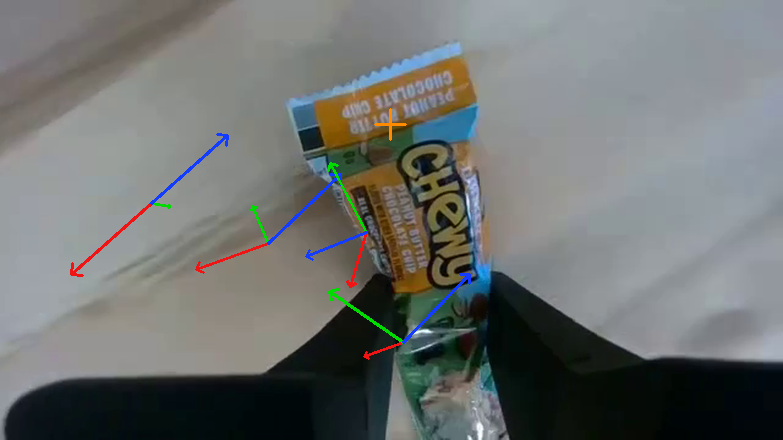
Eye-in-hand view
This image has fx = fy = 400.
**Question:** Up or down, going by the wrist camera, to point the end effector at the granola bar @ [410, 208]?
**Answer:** Up, in the image.

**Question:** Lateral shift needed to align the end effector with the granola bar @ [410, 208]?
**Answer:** It's 0.8 cm to the left.

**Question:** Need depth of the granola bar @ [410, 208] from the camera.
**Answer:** Roughly 8.4 cm from the viewpoint.

